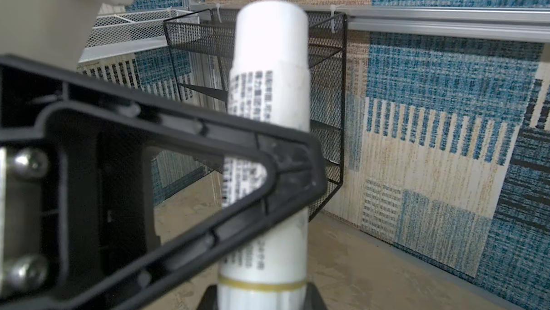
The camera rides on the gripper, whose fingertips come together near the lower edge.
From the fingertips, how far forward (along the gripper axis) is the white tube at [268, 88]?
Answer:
Still 1.8 centimeters.
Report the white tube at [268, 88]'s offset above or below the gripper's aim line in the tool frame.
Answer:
The gripper should go 5.9 centimeters up.
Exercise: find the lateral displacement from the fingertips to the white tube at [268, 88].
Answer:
Around 0.3 centimeters right.
